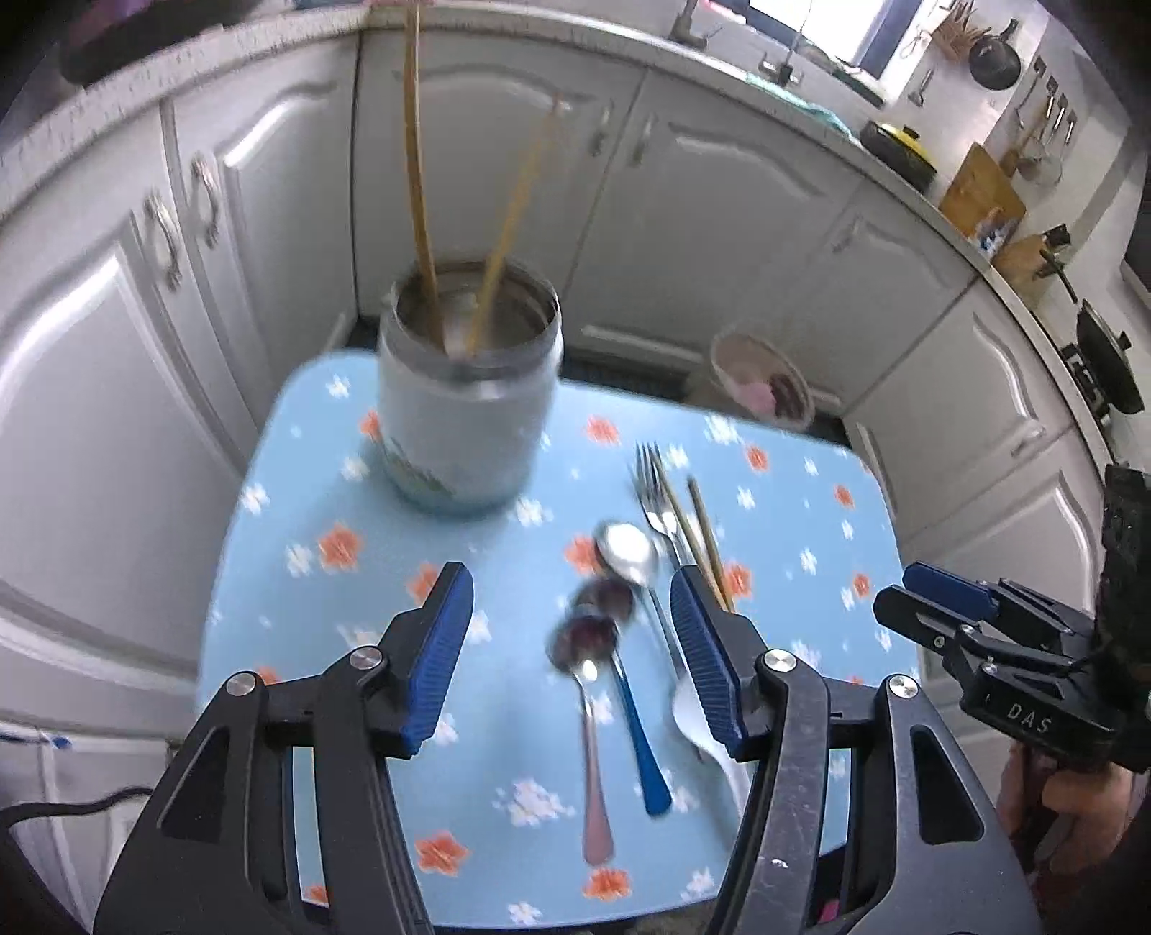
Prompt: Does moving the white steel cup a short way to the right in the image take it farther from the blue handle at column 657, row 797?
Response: no

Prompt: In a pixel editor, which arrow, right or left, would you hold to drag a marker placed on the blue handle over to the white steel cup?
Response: left

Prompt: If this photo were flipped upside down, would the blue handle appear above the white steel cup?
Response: yes

